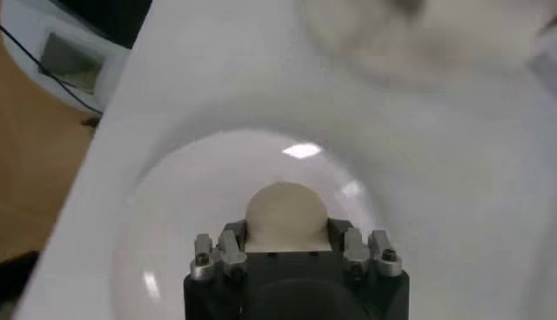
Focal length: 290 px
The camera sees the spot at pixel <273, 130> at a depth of 357 mm.
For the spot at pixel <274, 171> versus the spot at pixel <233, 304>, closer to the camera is the spot at pixel <233, 304>.
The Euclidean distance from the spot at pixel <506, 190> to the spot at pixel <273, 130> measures 328 mm.
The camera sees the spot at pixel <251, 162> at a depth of 338 mm.
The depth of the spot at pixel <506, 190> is 387 mm.
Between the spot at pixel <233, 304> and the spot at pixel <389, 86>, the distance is 341 mm.
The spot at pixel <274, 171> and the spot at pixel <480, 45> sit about 227 mm from each other.
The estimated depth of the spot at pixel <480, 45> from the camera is 182 mm.
